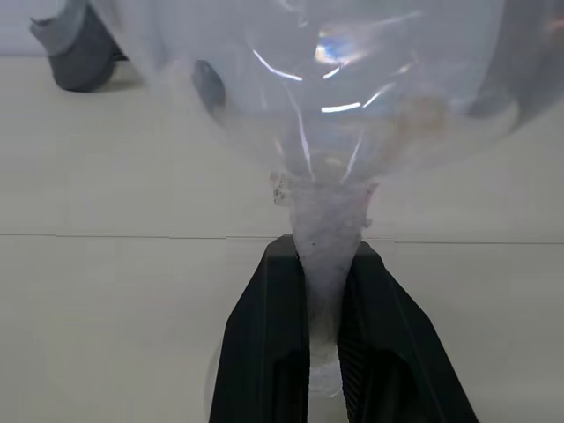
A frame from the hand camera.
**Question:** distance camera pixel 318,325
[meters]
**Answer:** 0.075

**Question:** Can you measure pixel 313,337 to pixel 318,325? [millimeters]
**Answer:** 4

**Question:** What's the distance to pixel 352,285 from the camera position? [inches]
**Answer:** 2.8

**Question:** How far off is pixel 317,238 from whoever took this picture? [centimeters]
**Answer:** 6.9

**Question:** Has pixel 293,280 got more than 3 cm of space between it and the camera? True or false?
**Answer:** True

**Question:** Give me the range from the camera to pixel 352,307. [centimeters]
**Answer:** 6.8

